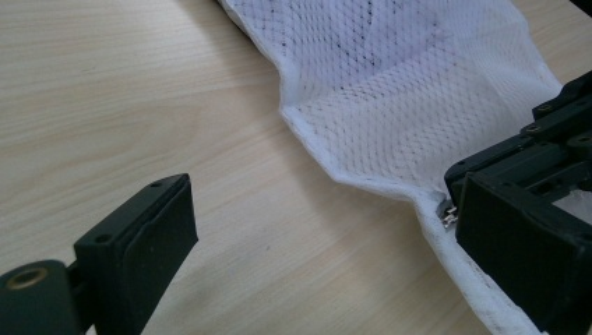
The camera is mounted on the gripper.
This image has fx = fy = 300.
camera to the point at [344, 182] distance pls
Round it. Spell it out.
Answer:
seventeen centimetres
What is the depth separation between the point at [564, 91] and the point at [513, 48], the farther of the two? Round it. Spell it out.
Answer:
thirteen centimetres
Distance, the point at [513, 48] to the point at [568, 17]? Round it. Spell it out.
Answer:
twenty-three centimetres
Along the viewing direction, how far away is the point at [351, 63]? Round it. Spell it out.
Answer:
twenty-two centimetres
